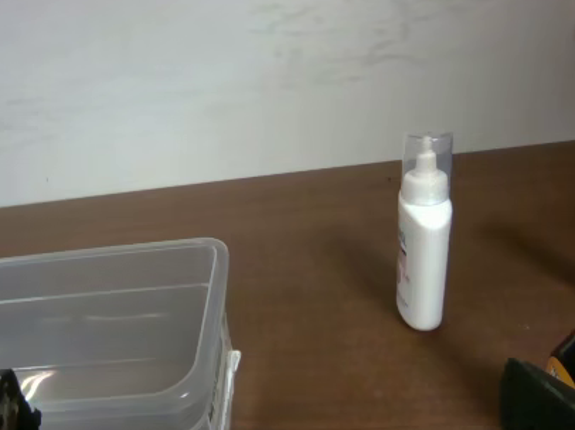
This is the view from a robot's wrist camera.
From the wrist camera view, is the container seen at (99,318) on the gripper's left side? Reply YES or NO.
YES.
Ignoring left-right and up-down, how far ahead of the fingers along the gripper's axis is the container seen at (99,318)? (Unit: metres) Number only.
0.20
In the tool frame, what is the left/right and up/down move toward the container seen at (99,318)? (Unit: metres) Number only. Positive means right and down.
(-0.10, 0.12)
